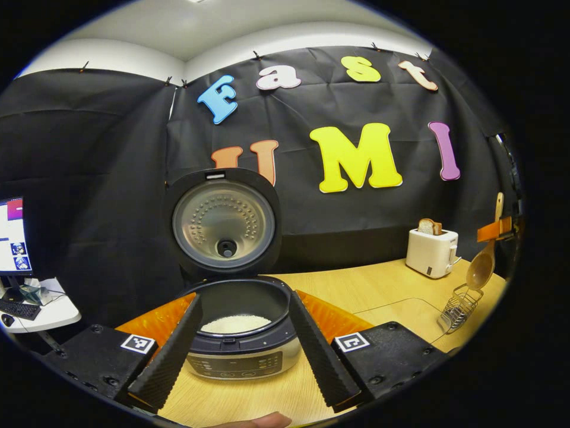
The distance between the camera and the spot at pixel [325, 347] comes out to 67mm.
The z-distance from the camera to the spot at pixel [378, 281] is 544mm.
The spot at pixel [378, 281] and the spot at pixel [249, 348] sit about 539mm from each other.
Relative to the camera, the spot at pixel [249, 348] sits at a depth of 150mm.
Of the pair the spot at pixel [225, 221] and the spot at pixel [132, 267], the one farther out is the spot at pixel [132, 267].
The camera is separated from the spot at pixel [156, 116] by 740mm.
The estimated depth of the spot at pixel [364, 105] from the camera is 611mm.
